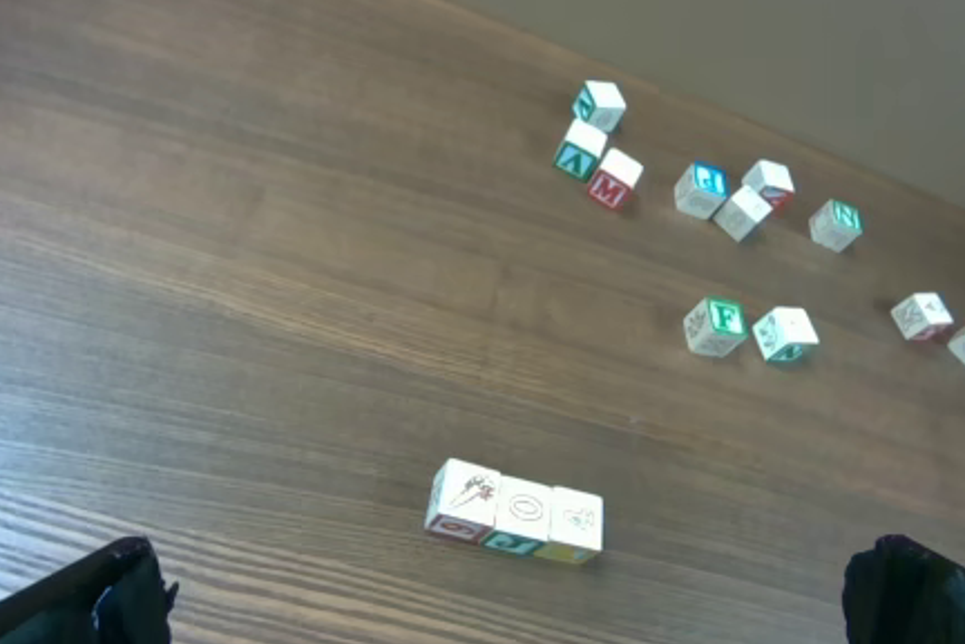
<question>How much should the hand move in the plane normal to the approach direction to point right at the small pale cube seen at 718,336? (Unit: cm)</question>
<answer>right by 13.8 cm, then down by 15.9 cm</answer>
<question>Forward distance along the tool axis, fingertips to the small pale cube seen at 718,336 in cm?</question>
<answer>37.4 cm</answer>
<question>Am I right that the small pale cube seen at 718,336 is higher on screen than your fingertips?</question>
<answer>yes</answer>
